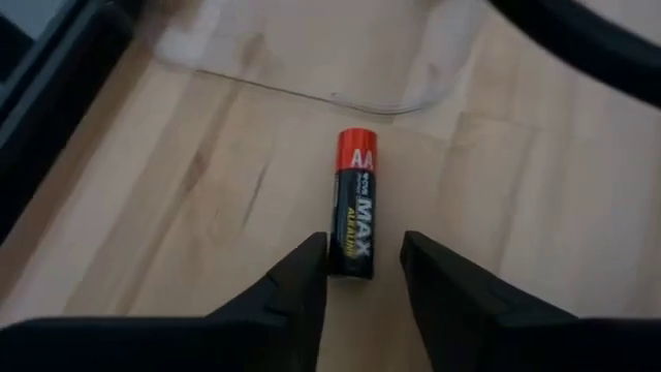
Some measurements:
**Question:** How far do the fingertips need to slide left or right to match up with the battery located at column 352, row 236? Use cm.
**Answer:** 0.4cm to the left

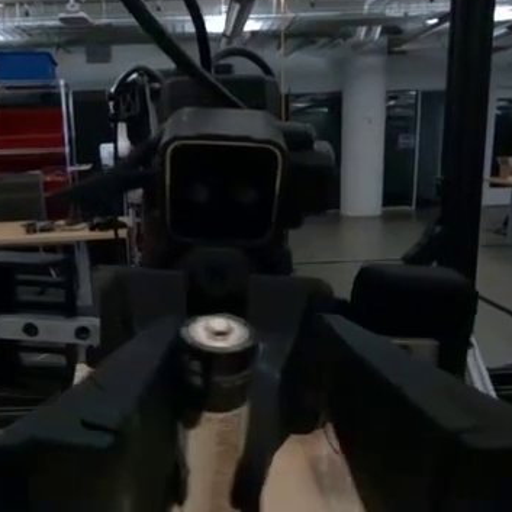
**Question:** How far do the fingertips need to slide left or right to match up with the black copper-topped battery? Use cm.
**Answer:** 0.7cm to the left

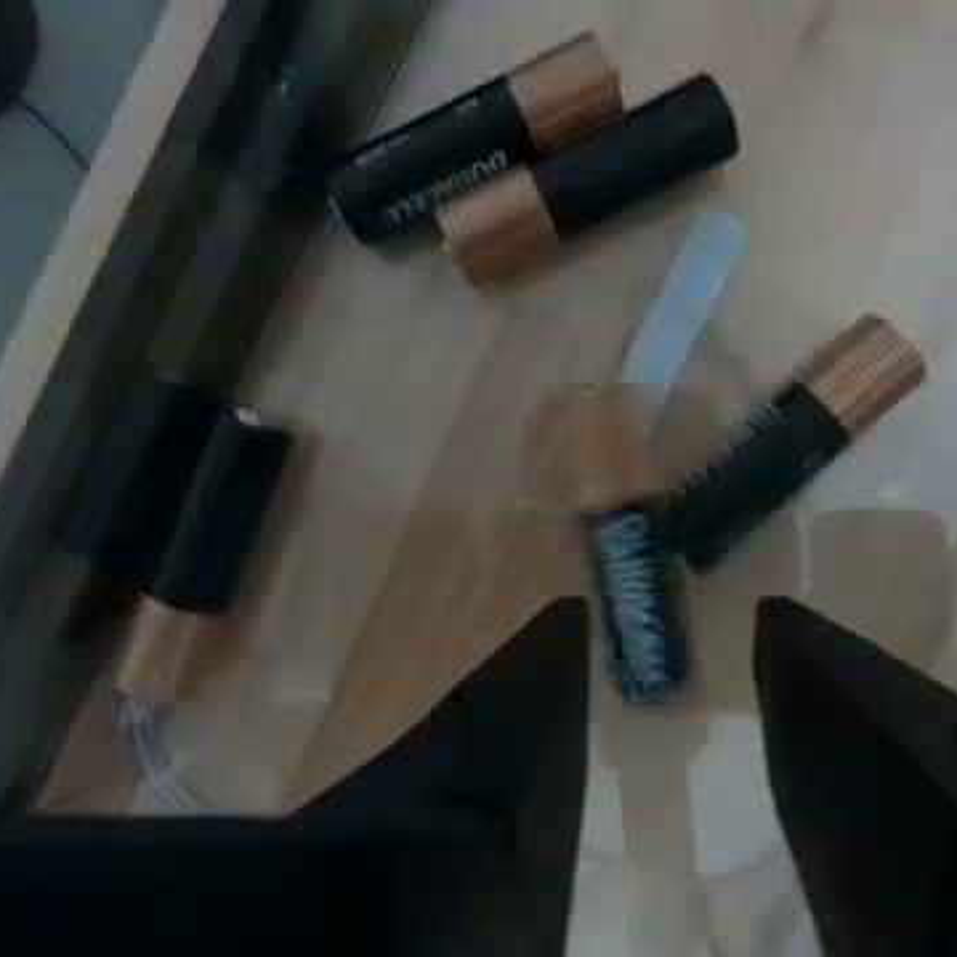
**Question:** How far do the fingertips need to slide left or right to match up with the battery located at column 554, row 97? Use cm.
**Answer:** 1.5cm to the left

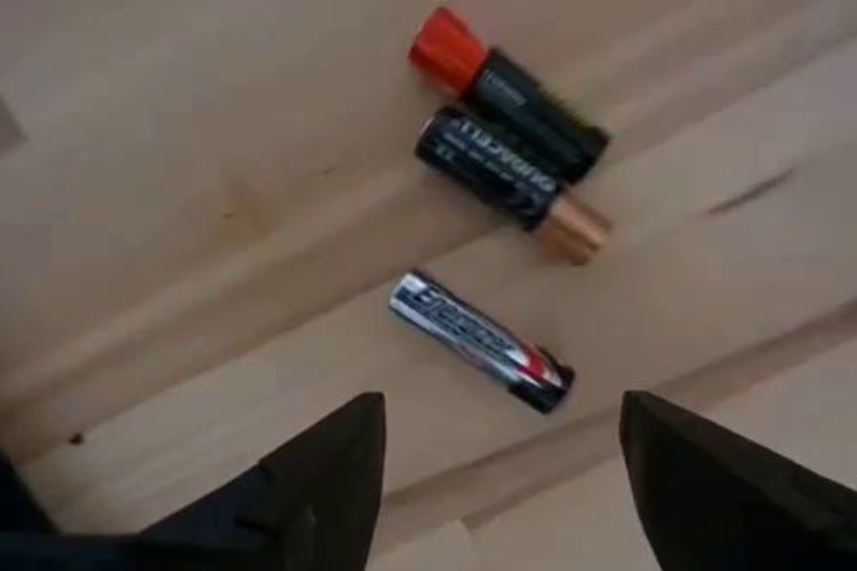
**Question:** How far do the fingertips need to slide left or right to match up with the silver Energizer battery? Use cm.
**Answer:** 0.3cm to the right

